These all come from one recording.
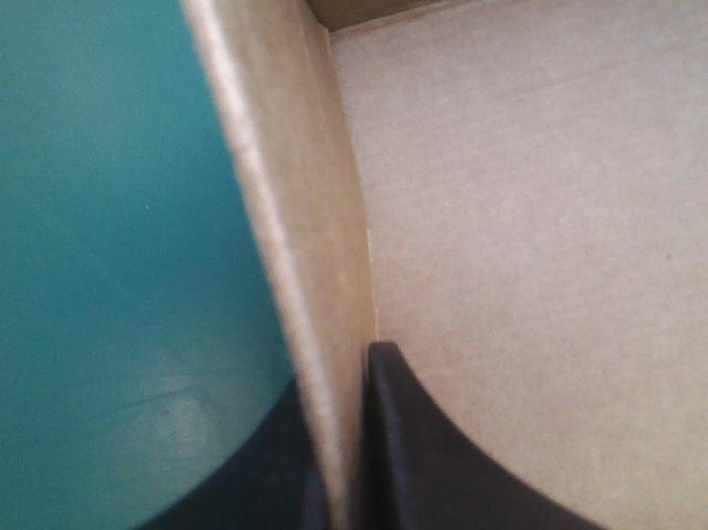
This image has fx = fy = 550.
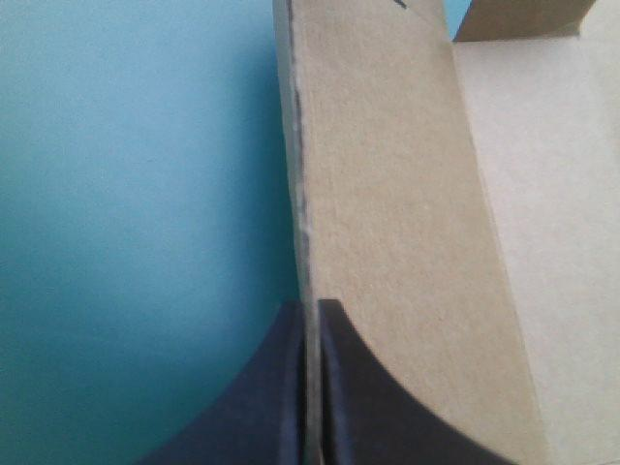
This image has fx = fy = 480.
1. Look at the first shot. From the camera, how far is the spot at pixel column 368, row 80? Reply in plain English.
Around 16.0 centimeters.
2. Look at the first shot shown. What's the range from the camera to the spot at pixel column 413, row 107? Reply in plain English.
Approximately 16.0 centimeters.
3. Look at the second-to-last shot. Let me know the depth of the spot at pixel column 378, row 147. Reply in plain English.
Around 16.2 centimeters.
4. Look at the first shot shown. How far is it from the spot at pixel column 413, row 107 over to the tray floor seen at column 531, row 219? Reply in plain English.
Somewhere around 4.8 centimeters.
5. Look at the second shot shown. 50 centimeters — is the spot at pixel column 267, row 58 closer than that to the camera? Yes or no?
yes
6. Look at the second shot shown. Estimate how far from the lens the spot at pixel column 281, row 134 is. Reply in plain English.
Roughly 31.4 centimeters from the viewpoint.
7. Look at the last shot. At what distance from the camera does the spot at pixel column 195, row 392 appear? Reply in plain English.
Estimated at 26.1 centimeters.
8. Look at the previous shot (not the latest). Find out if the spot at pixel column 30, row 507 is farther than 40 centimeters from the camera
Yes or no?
no
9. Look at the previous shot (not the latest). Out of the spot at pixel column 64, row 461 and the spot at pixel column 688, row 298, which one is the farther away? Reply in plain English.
The more distant is the spot at pixel column 64, row 461.
